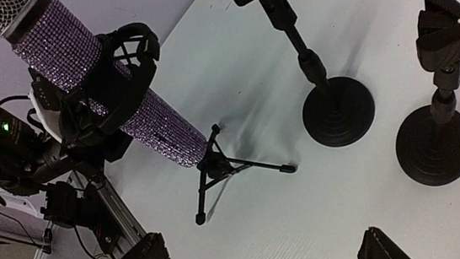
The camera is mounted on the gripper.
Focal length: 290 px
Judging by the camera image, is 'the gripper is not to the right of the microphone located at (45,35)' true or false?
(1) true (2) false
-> 2
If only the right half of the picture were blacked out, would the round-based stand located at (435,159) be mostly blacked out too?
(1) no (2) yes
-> 2
